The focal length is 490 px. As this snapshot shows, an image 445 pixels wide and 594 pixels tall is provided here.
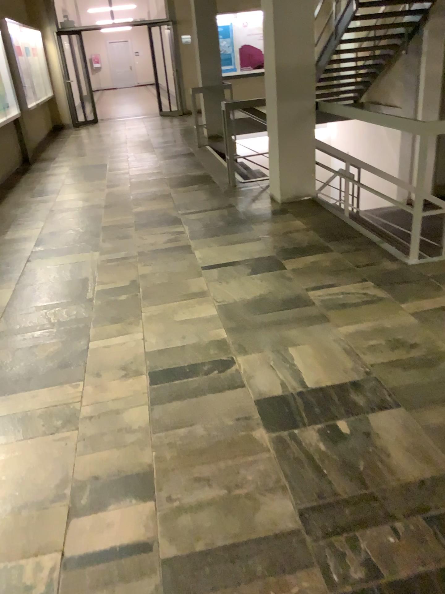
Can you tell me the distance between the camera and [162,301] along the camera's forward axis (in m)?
3.12

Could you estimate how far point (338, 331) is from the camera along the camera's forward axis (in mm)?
2600

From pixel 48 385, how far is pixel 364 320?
1.68m

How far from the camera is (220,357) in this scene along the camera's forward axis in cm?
250

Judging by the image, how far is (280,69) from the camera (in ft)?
14.7

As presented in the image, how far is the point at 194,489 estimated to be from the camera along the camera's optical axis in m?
1.73

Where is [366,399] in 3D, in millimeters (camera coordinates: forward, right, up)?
(2092, 617, -462)

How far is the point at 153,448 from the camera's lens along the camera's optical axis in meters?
1.95

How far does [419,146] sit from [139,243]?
2.27m

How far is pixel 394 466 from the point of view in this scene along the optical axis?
1742 millimetres

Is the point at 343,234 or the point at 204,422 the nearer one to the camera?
the point at 204,422

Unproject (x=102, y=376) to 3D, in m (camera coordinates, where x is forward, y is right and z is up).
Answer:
(2.44, -0.59, -0.42)

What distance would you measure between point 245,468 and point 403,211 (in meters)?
2.31

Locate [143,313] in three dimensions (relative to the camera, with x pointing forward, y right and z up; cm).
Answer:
(300, -48, -14)

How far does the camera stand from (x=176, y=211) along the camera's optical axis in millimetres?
4840

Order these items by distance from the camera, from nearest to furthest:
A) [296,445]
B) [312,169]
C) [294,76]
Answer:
[296,445] → [294,76] → [312,169]

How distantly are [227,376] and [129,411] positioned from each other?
1.58 feet

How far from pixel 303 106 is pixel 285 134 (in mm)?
296

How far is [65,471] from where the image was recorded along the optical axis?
1.88 meters

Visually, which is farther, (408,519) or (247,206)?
(247,206)

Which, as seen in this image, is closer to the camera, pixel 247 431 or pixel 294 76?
pixel 247 431

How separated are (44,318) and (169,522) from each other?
184 cm

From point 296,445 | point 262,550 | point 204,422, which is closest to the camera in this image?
point 262,550
